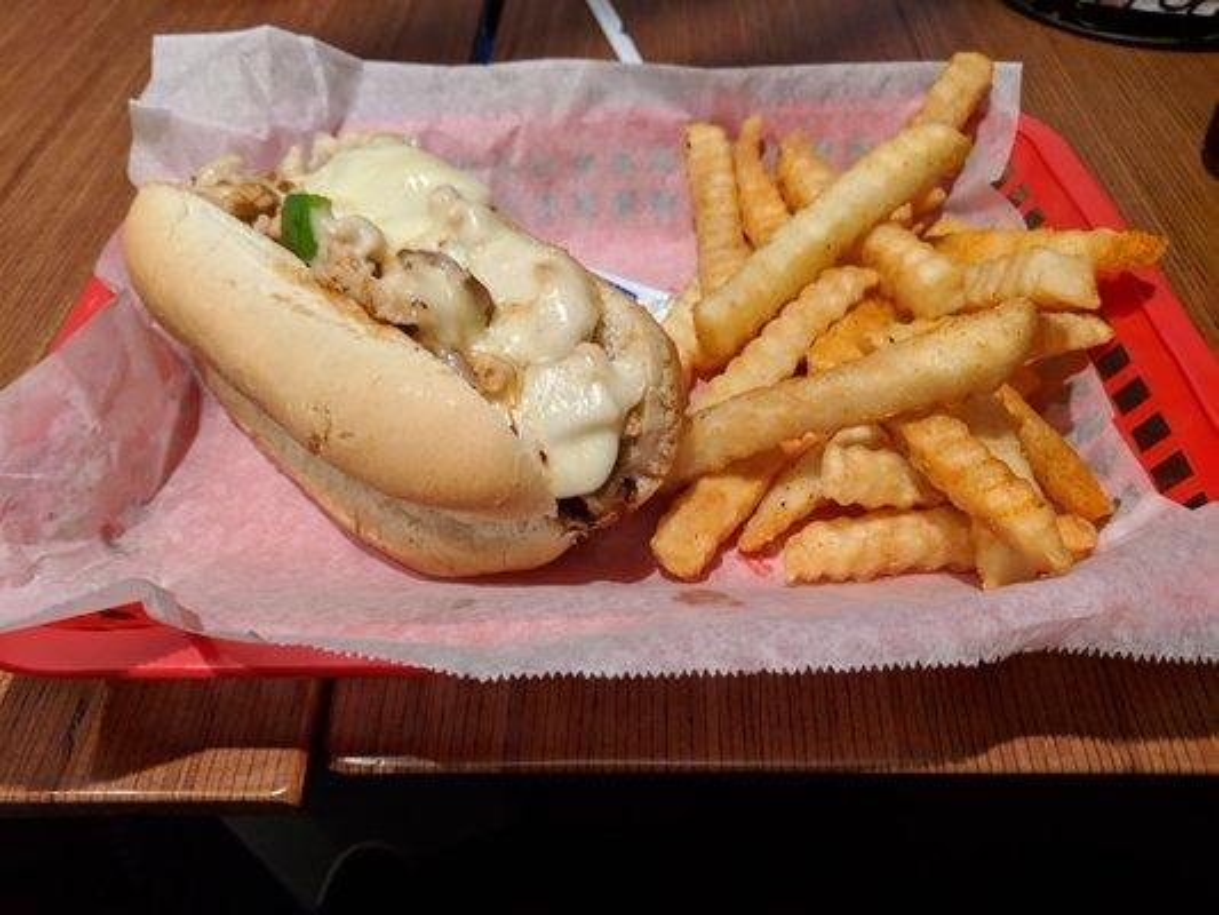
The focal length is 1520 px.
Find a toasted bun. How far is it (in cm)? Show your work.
Location: (380, 401)
Edges: (129, 268), (609, 520)
Size in the image = √((609 - 129)² + (520 - 268)²) = 542 px
Physical size ≈ 14.0 cm
Depth = focal length × physical size / size in the image = 1520 × 14.0 / 542 = 39.3 cm
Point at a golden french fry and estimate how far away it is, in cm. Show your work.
Location: (863, 387)
Edges: (675, 460), (1032, 328)
Size in the image = √((1032 - 675)² + (460 - 328)²) = 381 px
Physical size ≈ 9.3 cm
Depth = focal length × physical size / size in the image = 1520 × 9.3 / 381 = 37.1 cm
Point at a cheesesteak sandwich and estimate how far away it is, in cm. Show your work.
Location: (412, 351)
Edges: (142, 191), (650, 492)
Size in the image = √((650 - 142)² + (492 - 191)²) = 590 px
Physical size ≈ 15.2 cm
Depth = focal length × physical size / size in the image = 1520 × 15.2 / 590 = 39.2 cm
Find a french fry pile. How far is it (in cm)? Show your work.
Location: (877, 360)
Edges: (808, 140), (913, 570)
Size in the image = √((913 - 808)² + (570 - 140)²) = 443 px
Physical size ≈ 11.4 cm
Depth = focal length × physical size / size in the image = 1520 × 11.4 / 443 = 39.1 cm
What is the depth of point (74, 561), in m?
0.41
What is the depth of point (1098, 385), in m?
0.42
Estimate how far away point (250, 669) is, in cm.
36.2
